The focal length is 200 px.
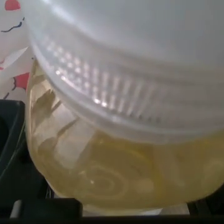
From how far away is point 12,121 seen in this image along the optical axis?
0.130 m

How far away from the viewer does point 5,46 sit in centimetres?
17.1

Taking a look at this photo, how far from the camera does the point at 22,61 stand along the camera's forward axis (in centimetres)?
20.0

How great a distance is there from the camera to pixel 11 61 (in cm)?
19.0

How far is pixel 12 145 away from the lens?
0.123 m

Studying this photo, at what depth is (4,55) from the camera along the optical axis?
179 mm

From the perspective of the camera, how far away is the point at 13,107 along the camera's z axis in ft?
0.440

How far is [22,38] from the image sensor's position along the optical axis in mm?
173
